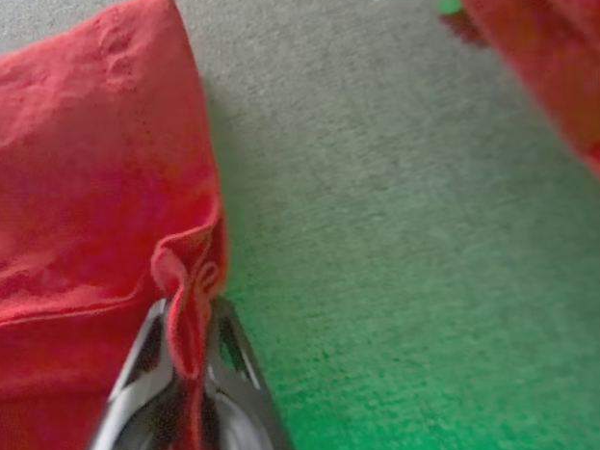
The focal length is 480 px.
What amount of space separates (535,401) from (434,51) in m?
0.07

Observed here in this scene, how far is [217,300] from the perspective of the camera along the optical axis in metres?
0.09

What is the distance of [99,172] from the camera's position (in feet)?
0.34

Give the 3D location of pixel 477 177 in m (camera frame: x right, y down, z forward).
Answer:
(0.034, -0.009, 0.106)

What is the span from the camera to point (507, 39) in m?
0.08

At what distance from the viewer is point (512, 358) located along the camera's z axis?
9.4cm

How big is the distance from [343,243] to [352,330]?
0.02m

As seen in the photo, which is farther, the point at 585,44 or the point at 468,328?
the point at 468,328

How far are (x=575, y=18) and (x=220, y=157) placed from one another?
67 millimetres

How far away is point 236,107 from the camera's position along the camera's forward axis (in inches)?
4.56

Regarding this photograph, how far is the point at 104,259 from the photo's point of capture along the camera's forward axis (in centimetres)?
10.2

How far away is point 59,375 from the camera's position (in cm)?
9.3

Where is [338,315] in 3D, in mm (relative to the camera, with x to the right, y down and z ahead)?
(7, 18, 97)

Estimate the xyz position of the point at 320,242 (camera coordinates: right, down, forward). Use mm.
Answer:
(4, 4, 102)

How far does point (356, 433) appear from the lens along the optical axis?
90 mm

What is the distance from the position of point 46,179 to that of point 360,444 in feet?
0.29

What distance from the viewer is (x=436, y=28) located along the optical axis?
0.12 m

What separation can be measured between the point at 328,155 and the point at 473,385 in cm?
5.3

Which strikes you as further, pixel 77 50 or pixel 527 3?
pixel 77 50

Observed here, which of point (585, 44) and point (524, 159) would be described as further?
point (524, 159)

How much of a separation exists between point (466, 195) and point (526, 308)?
2.4 centimetres
